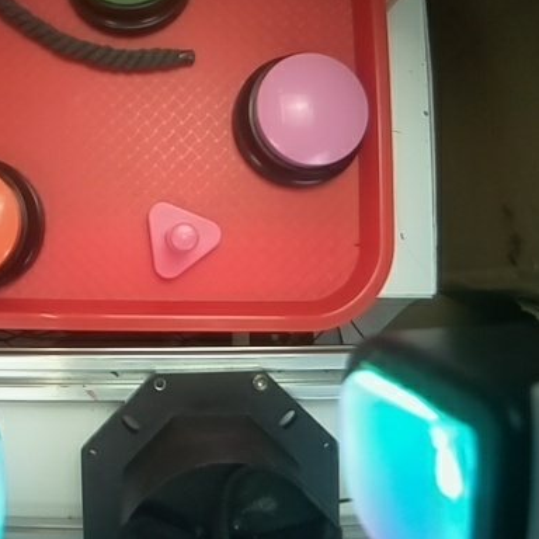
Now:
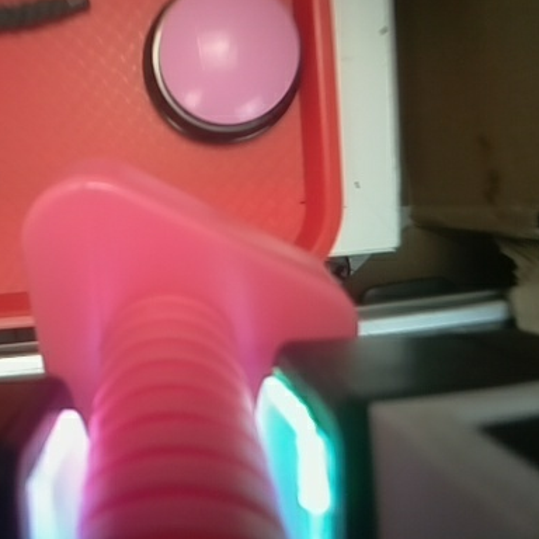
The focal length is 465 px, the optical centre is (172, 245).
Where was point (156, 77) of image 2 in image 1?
[249, 120]
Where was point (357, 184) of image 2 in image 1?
[402, 236]
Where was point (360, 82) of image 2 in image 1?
[406, 151]
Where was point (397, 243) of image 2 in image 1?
[435, 291]
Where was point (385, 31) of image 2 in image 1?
[427, 113]
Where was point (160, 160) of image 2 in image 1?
[237, 195]
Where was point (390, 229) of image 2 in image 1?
[430, 278]
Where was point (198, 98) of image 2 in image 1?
[280, 143]
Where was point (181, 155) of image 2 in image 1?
[256, 192]
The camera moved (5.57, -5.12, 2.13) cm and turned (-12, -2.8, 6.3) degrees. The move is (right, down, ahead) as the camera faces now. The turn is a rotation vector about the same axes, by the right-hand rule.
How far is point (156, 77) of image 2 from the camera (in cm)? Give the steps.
Match in image 1: (249, 120)
Lens distortion: small
Without the rotation = (249, 120) rotated by (12, 2.8, -6.3) degrees = (259, -4)
Parallax in x = 259 - 156 = 103 px
Pixels from centre = 259 - 172 = 87 px
Depth = (focal length * move right - pixels from centre * move ahead) / parallax = (465 * 5.57 - 87 * 2.13) / 103 = (2590.05 - 185.31) / 103 = 2404.74 / 103 = 23.3 cm
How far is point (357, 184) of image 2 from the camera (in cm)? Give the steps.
Match in image 1: (402, 236)
Lens distortion: small
Without the rotation = (402, 236) rotated by (12, 2.8, -6.3) degrees = (431, 107)
Parallax in y = 107 - 184 = -77 px
Pixels from centre = 107 - 245 = -138 px
Depth = (focal length * move down - pixels from centre * move ahead) / parallax = (465 * (-5.12) - (-138) * 2.13) / (-77) = (-2380.8 - (-293.94)) / (-77) = -2086.86 / (-77) = 27.1 cm
